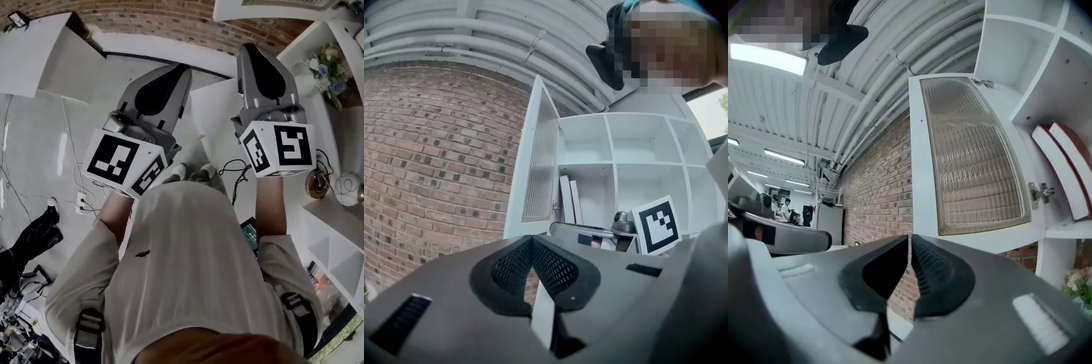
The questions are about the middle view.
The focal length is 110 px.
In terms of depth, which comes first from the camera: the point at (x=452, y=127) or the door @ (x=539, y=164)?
The door @ (x=539, y=164).
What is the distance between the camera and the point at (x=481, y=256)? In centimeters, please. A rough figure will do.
6 centimeters.
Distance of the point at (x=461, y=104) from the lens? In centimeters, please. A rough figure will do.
53 centimeters.
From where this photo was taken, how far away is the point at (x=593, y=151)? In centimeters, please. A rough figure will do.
74 centimeters.
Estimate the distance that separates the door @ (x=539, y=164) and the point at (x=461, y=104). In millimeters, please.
768 millimeters.
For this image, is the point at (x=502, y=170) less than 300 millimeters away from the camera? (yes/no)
No.
